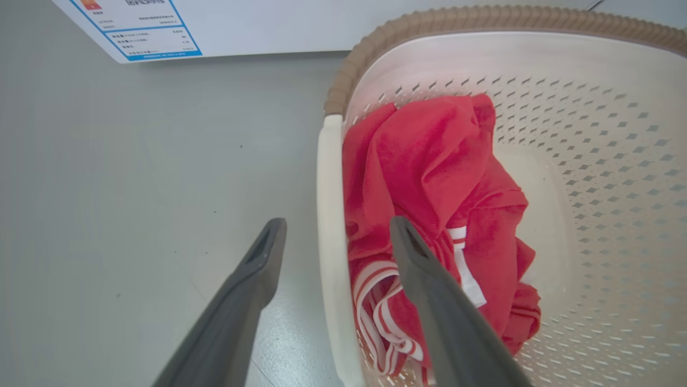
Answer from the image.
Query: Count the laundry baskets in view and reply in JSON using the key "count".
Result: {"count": 1}
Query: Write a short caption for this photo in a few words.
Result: Gripper reaching over red clothing in a basket
Query: How much distance separates the camera from the point at 176,158 (millimeters)? Reply in plain English.
Result: It's 252 millimetres away.
Query: Estimate the distance between the camera and the point at 187,155. I need it in millimeters. Reply in plain English.
Result: 253 millimetres from the camera.
Query: Checking: how far is the point at 146,176 from the point at 527,45 (millimeters)? Reply in plain English.
Result: Just about 323 millimetres.
Query: Which object, the point at 616,134 or the spot near 328,177, has more distance to the camera? Reply in plain English.
Result: I think the point at 616,134.
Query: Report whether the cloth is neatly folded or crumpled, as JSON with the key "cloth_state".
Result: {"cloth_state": "crumpled"}
